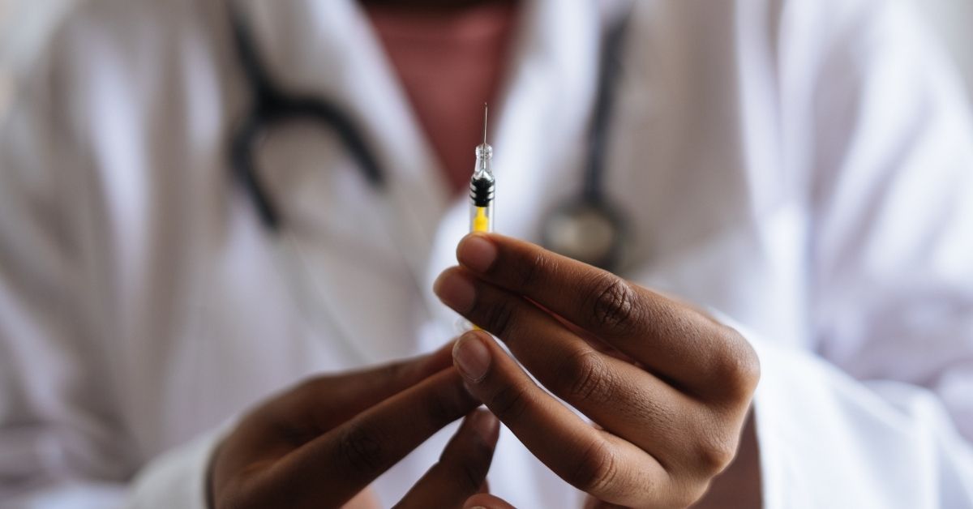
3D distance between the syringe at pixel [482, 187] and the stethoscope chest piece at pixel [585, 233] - 8.5 inches
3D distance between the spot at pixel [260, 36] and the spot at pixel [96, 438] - 9.8 inches
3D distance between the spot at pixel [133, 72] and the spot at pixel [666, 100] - 11.7 inches
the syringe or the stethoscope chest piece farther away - the stethoscope chest piece
